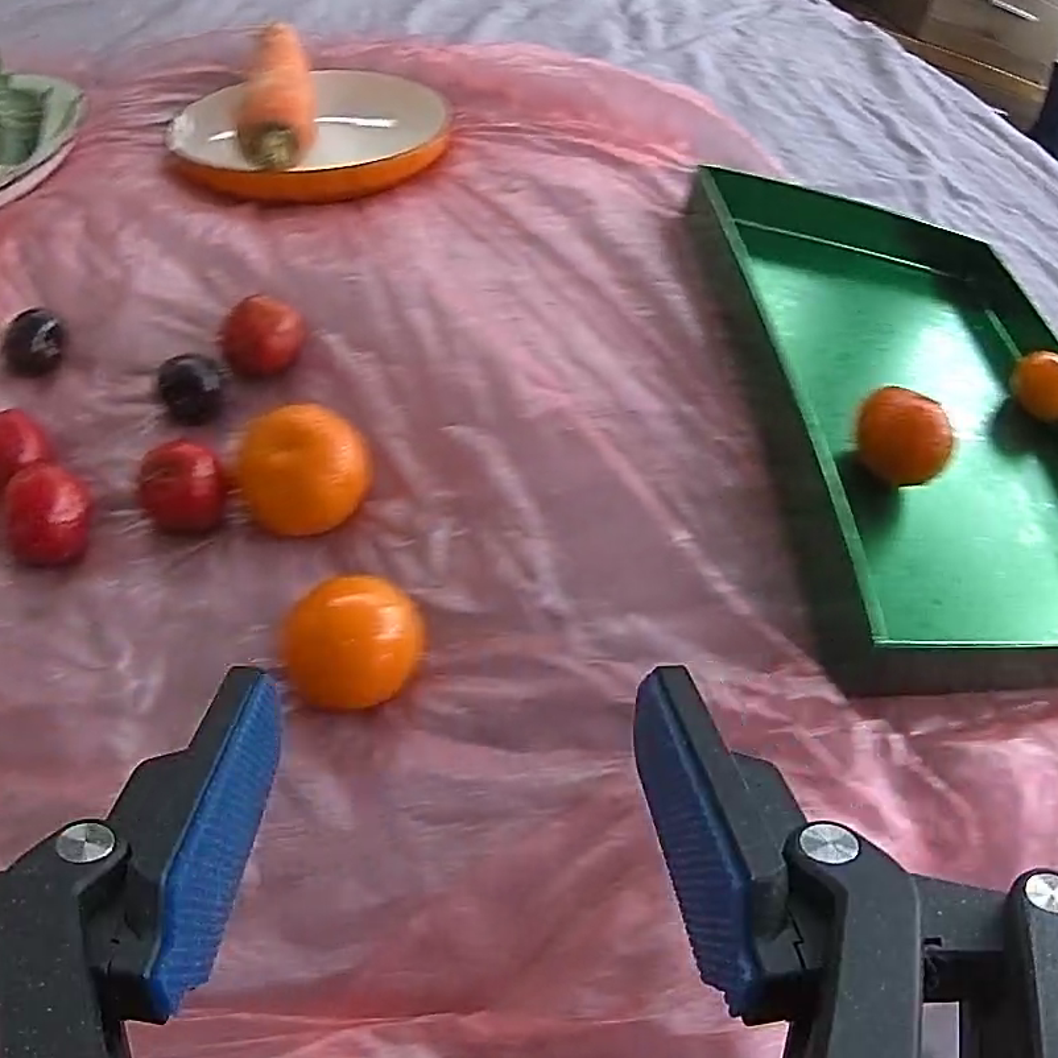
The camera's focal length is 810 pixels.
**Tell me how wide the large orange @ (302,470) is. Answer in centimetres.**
Maybe 4.6 centimetres.

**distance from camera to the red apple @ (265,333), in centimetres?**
It's about 30.7 centimetres away.

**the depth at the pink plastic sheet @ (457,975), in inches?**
Estimated at 7.1 inches.

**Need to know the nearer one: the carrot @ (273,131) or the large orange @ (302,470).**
The large orange, by the look of it.

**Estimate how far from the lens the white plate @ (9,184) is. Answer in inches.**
Depth: 15.3 inches.

